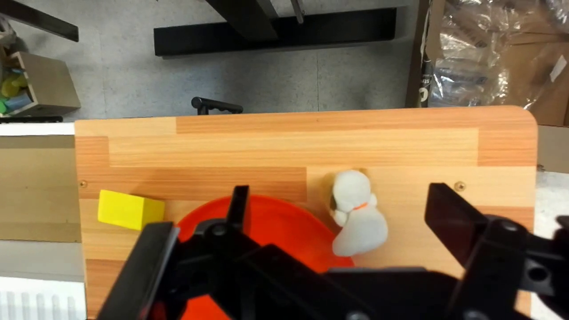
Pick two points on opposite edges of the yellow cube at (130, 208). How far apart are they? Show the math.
Real span ≈ 2.7 cm
Edges: (127, 227), (133, 195)
Span in pixels = √((133 - 127)² + (227 - 195)²) = 33 px
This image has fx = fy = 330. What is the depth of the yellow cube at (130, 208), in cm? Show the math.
Depth = focal length · real span / span in pixels = 330 · 2.7 / 33 = 27.0 cm
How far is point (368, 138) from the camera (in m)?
0.270
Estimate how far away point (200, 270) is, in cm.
10.3
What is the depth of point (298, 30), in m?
0.788
